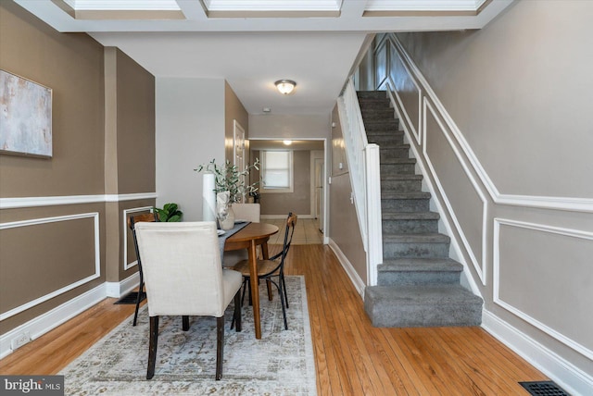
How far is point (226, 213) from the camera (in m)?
2.39
